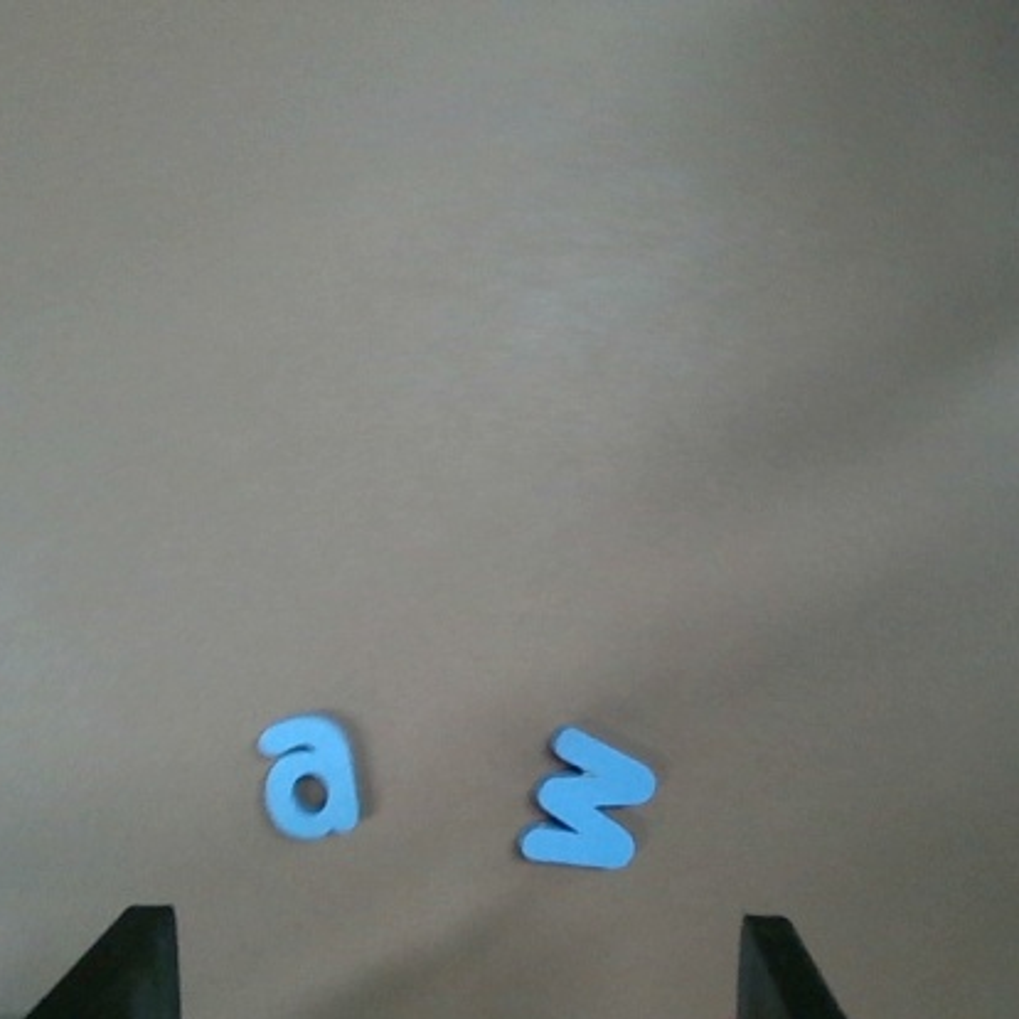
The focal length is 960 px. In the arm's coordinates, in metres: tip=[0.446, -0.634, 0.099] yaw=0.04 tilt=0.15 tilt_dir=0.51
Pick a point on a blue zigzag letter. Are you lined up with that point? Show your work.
Blue zigzag letter: pixel (614, 781)
Spot straight below the gripper: (434, 817)
Error right in the picture ≈ 0.050 m
Error up in the picture ≈ 0.009 m
Picture right, in the arm's axes = (cos(yaw), sin(yaw)) = (cos(0.04), sin(0.04)) = (0.999, 0.040)
Picture up, in the arm's axes = (-sin(yaw), cos(yaw)) = (-0.040, 0.999)
Move = error right × picture right + error up × picture up = 0.050 × (0.999, 0.040) + 0.009 × (-0.040, 0.999) = (0.050, 0.011) m
Target = tip + move = (0.446, -0.634) + (0.050, 0.011) = (0.496, -0.623) m
Length of the move = √(0.050² + 0.011²) = 0.051 m
Lined up (within 0.02 m)? 0.051 ≥ 0.02, so no
